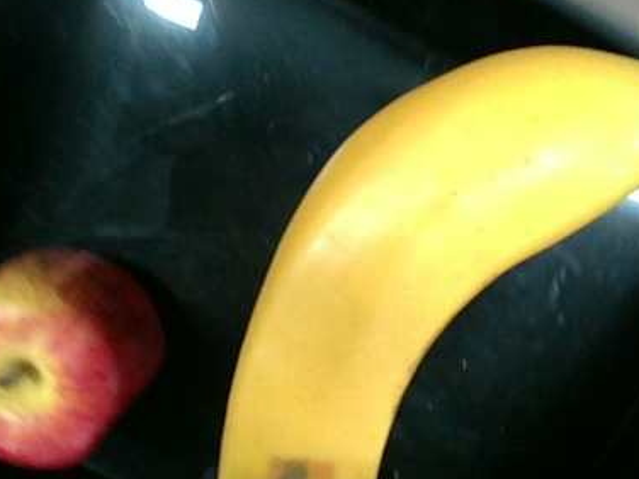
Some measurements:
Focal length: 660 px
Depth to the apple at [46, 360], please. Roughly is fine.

About 8 inches.

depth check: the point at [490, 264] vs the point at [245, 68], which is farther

The point at [245, 68].

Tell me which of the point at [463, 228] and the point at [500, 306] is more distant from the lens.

The point at [500, 306].

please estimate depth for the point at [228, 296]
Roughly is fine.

About 10 inches.

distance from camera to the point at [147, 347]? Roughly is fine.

About 9 inches.

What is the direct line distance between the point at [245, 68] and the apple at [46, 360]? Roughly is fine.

About 5 inches.

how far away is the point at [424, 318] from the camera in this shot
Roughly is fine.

About 5 inches.

